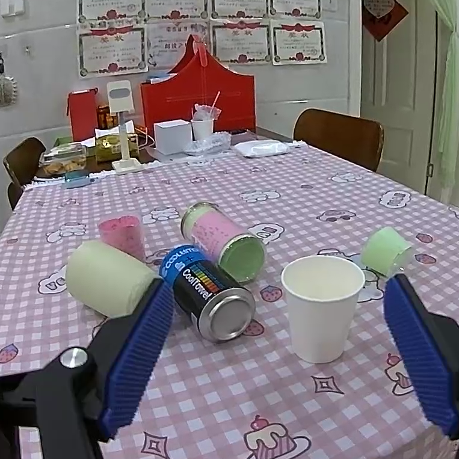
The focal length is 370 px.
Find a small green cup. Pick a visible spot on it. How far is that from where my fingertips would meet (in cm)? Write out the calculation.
Where the fingertips would meet: pixel (276, 283), depth ≈ 13.1 cm
Small green cup: pixel (385, 248), depth ≈ 44.5 cm
Forward = object depth − fingertip depth = 44.5 − 13.1 = 31.4 cm
Right of the fingertips ≈ 13.6 cm
Down from the fingertips ≈ 4.2 cm
Total distance = √(forward² + right² + down²) = √(31.4² + 13.6² + 4.2²) = 34.5 cm
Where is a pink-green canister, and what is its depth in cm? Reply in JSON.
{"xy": [223, 233], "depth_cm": 45.1}
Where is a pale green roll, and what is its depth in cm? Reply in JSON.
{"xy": [109, 287], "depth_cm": 34.7}
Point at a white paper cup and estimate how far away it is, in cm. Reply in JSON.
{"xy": [322, 307], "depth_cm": 29.2}
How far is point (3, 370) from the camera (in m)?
0.272
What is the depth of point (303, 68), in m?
1.671
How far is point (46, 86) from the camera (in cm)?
118.0
